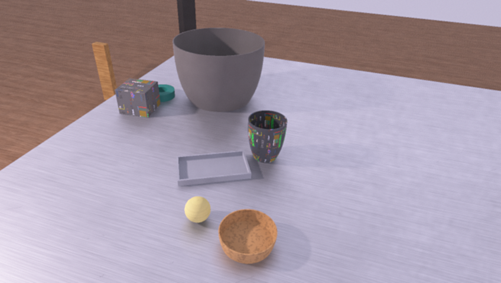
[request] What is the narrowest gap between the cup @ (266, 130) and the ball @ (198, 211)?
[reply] 15 cm.
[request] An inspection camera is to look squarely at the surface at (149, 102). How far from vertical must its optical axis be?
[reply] 89 deg.
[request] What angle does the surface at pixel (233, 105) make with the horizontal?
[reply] 66 deg.
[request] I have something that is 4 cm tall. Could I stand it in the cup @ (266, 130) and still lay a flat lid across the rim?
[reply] Yes.
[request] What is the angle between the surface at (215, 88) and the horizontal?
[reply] 81 deg.
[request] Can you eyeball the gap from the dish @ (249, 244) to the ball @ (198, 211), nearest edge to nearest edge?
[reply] 3 cm.
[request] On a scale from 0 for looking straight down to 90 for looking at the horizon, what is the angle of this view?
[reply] 56 deg.
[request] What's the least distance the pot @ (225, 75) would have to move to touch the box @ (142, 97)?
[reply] 5 cm.
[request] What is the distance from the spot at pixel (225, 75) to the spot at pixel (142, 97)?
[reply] 19 cm.
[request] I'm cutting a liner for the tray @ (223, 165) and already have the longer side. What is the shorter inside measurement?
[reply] 7 cm.
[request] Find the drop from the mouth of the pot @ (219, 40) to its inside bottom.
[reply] 15 cm.
